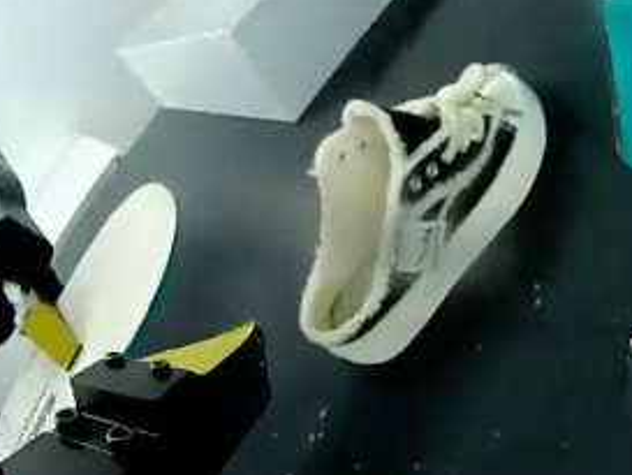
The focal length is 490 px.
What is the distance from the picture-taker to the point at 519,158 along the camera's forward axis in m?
0.332

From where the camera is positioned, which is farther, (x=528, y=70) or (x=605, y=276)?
(x=528, y=70)

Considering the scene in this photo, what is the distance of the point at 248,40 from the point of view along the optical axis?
0.500 meters

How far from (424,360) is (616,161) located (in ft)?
0.679

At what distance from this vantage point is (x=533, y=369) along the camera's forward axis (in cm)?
28.0

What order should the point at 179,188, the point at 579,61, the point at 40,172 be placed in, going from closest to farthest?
the point at 579,61, the point at 179,188, the point at 40,172

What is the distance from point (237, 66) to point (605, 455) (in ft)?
1.674

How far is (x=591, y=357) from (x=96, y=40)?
1698mm

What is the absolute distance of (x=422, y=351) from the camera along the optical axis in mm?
331

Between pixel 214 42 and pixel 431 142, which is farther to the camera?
pixel 214 42

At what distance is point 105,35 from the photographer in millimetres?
1490

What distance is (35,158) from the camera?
1.452 meters

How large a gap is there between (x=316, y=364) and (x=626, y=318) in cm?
22.9

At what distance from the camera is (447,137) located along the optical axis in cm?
30.8

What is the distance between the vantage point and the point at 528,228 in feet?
1.091

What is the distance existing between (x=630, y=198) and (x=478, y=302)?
0.440 feet

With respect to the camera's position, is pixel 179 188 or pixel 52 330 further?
pixel 179 188

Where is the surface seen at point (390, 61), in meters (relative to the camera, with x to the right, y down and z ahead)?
(0.083, -0.207, 0.545)

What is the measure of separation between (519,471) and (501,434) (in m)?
0.027

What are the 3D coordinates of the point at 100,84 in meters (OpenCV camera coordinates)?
(-0.778, -0.485, 1.537)

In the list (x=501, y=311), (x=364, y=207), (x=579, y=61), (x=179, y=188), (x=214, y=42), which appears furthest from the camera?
(x=179, y=188)

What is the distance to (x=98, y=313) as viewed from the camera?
0.285m

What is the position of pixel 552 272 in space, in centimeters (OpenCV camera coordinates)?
(15.8, 2.7, 30.4)
